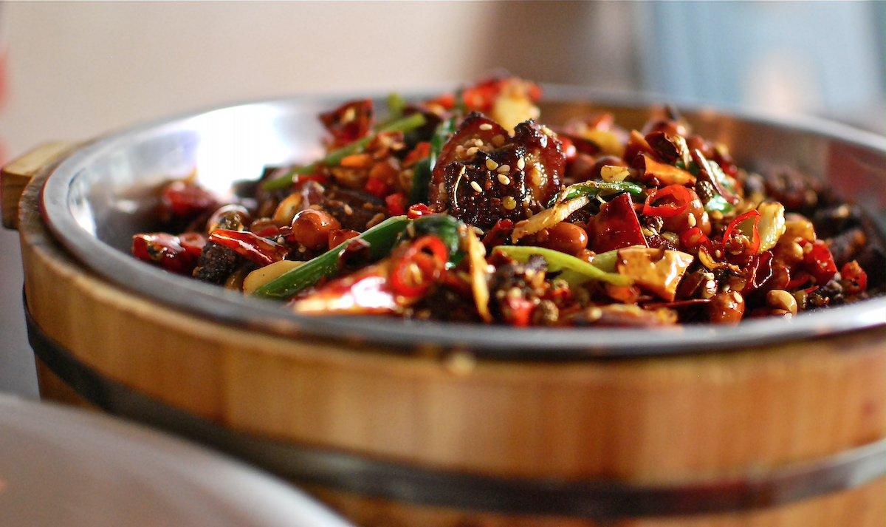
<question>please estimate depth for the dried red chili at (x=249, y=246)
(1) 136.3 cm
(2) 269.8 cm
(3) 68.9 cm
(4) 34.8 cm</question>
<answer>4</answer>
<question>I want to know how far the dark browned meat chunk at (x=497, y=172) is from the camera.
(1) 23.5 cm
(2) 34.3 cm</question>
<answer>2</answer>
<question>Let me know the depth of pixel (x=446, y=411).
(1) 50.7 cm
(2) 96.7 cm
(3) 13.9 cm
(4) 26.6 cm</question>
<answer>4</answer>
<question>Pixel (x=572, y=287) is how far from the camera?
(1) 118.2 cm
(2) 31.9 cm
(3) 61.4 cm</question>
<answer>2</answer>
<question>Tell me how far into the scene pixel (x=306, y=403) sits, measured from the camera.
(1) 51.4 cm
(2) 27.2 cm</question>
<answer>2</answer>
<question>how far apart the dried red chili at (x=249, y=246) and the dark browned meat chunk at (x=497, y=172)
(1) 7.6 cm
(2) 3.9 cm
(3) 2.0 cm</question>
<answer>1</answer>
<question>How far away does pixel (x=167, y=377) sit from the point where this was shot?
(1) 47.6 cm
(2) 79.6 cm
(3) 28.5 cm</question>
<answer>3</answer>
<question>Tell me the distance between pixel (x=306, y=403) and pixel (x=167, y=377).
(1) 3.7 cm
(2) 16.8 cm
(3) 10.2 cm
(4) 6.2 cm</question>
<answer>1</answer>
